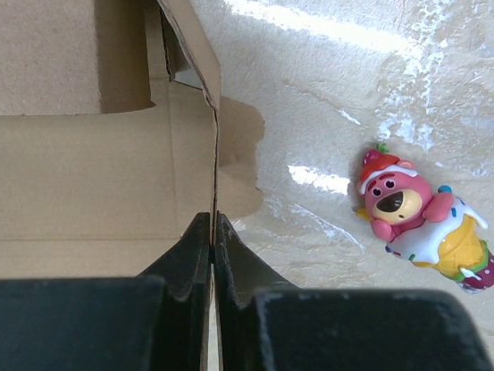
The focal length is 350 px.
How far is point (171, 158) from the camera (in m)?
0.19
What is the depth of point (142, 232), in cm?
20.6
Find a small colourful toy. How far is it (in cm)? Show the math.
Position in the image: (427, 228)
Opposite edges: (404, 258), (450, 188)
Size in the image = sqrt((450 - 404)^2 + (258 - 188)^2) = 84 px
Actual size ≈ 4.0 cm
Distance = focal length * actual size / size in the image = 350 * 4.0 / 84 = 16.7 cm
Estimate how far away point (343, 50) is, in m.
0.17
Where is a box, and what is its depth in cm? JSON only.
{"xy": [40, 189], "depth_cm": 19.9}
